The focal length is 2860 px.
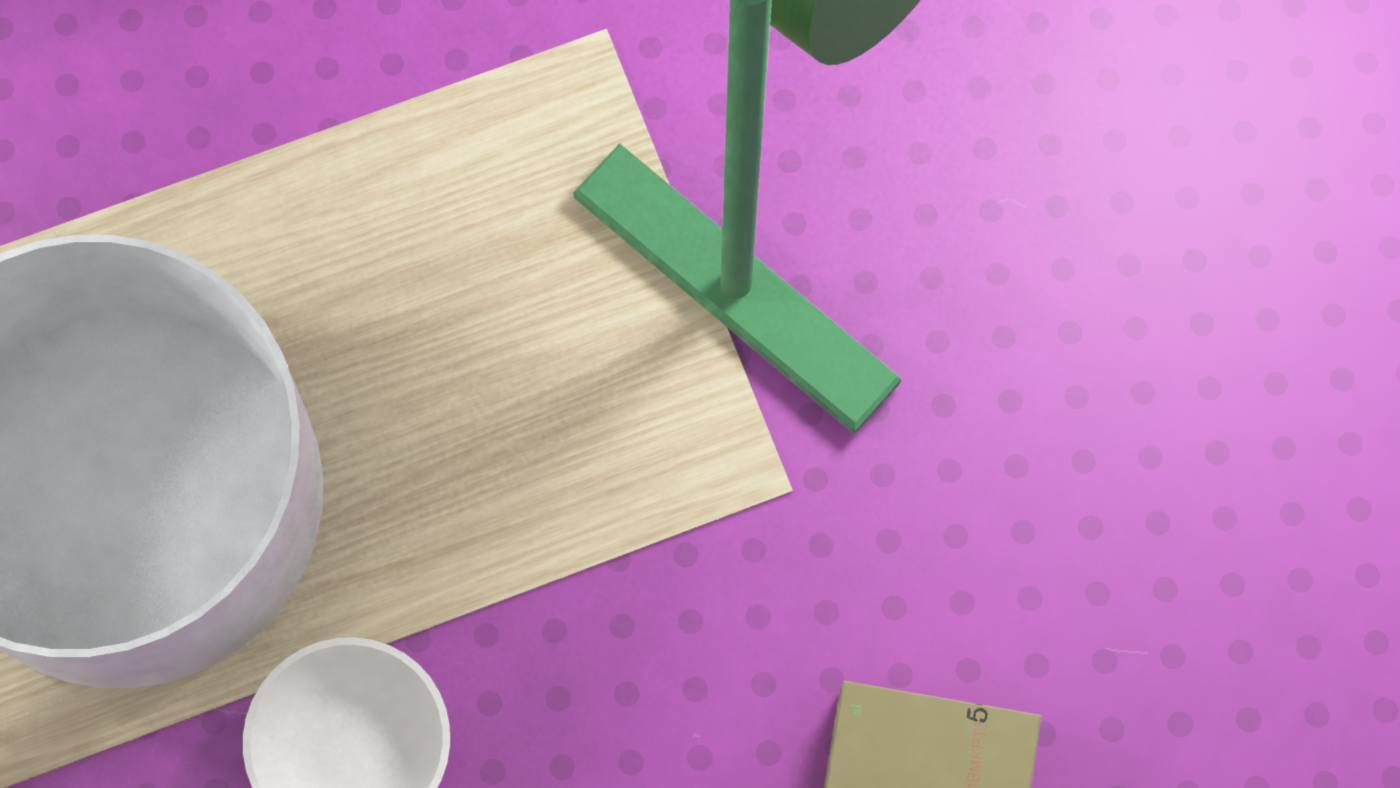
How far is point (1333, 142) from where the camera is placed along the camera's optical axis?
4.109 ft

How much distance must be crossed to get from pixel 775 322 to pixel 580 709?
0.183 meters

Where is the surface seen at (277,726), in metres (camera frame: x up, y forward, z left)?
(-0.136, 1.175, 0.173)

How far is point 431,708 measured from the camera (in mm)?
1170

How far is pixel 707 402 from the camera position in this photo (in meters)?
1.220

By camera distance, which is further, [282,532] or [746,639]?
[746,639]

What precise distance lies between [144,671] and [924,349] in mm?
354

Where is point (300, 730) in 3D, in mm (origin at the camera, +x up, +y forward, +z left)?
(-139, 1180, 165)

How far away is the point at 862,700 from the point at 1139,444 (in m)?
0.169

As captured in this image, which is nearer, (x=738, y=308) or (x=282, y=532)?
(x=282, y=532)

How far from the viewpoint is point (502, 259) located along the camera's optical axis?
1.236 meters

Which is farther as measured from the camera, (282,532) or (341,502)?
(341,502)

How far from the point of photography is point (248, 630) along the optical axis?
1.177m

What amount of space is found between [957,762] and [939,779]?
10 mm

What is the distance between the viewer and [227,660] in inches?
46.91

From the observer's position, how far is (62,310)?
47.52 inches

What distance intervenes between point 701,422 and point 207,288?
216mm

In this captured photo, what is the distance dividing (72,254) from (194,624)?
0.162m

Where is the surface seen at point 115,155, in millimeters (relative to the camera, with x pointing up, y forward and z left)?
(104, 1249, 255)

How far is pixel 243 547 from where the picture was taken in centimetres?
119.9

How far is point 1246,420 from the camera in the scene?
1.221 metres
